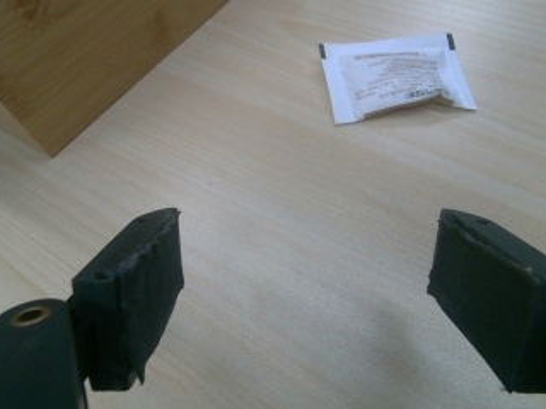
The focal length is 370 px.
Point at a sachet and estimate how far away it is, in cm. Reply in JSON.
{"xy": [393, 77], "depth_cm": 17.2}
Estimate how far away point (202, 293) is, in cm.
13.4
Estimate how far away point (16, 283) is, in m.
0.140
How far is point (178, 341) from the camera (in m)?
0.126
